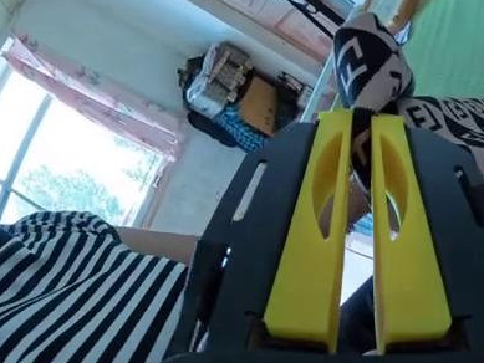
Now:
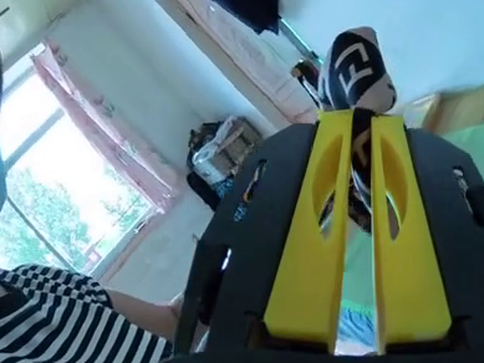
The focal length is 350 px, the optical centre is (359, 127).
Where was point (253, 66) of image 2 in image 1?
out of view
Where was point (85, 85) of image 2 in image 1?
[62, 62]
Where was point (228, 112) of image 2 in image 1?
[209, 41]
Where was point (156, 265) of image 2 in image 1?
[182, 212]
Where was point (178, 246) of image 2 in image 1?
[197, 191]
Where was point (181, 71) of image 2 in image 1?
[151, 15]
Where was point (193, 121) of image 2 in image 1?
[177, 60]
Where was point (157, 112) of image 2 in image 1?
[140, 64]
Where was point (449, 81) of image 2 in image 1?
out of view
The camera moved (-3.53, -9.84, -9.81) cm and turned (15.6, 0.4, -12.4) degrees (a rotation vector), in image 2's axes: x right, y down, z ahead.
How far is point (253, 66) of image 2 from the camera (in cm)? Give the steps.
Same point in image 1: out of view, so can't triangulate
Depth by eye ≈ 287.6 cm
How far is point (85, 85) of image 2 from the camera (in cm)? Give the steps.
Same point in image 1: (62, 62)
Lens distortion: too large to triangulate
Depth by eye ≈ 339.9 cm
